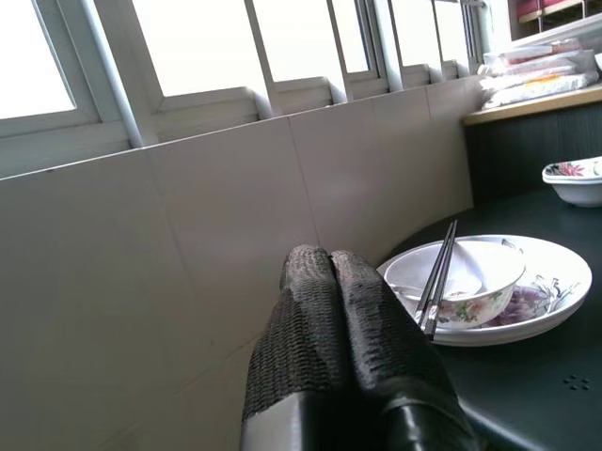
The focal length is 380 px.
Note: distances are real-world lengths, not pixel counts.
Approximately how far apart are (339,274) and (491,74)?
997 mm

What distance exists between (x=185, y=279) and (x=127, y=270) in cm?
5.7

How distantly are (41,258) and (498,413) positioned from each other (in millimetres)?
354

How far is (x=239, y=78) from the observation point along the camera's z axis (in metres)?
0.539

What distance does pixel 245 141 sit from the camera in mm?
426

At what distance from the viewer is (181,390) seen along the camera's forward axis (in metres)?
0.369

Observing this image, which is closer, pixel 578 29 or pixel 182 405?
pixel 182 405

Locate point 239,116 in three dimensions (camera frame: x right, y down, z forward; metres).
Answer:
(-0.090, -0.150, 0.526)

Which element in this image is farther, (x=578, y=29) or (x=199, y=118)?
(x=578, y=29)

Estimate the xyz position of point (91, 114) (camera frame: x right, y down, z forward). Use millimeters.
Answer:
(-222, -116, 396)

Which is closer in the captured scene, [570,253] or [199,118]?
[570,253]

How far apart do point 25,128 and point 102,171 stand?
0.108 meters

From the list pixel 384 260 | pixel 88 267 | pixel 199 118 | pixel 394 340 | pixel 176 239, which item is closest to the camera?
pixel 394 340

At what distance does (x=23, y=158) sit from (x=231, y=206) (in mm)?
195

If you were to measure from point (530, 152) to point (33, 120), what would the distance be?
84.5 centimetres

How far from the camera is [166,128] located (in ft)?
1.462

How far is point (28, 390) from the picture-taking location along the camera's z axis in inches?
11.05

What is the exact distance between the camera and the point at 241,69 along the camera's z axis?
539mm

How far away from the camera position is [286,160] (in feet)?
1.548

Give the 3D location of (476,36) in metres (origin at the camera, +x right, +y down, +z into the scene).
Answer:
(0.498, -0.551, 1.108)

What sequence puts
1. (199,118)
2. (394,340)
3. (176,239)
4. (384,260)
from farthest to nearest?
1. (384,260)
2. (199,118)
3. (176,239)
4. (394,340)

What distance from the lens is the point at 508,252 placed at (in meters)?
0.388

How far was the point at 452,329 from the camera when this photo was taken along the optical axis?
0.322 m
